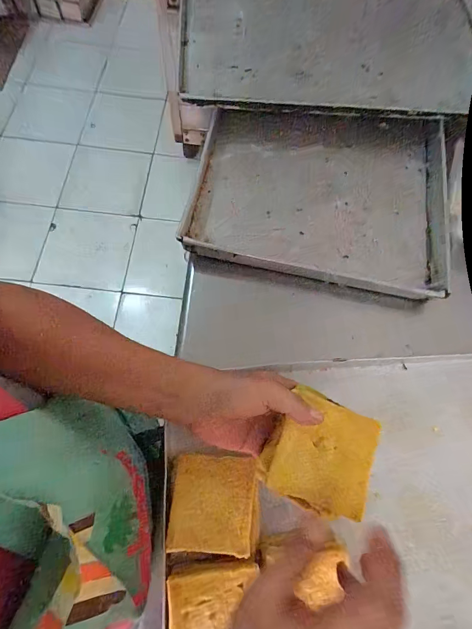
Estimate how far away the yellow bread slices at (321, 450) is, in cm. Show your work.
Endpoints: (262, 450), (366, 502)
True span ≈ 11.3 cm
Span in the image = √((366 - 262)² + (502 - 450)²) = 116 px
Focal length ≈ 320 px
Depth = focal length × true span / span in the image = 320 × 11.3 / 116 = 31.2 cm
